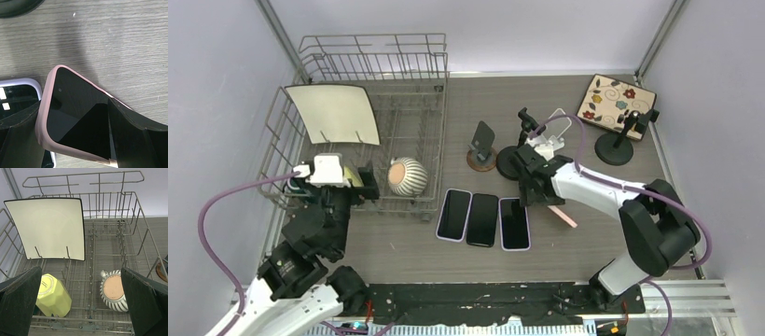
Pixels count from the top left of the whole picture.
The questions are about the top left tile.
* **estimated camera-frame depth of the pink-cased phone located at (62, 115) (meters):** 0.105
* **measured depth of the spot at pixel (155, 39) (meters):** 0.157
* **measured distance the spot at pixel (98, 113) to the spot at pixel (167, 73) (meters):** 0.112
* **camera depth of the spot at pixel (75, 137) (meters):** 0.104
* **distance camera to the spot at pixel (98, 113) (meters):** 0.140
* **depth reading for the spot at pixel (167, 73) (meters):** 0.181
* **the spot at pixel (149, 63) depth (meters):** 0.170
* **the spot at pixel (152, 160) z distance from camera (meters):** 0.061
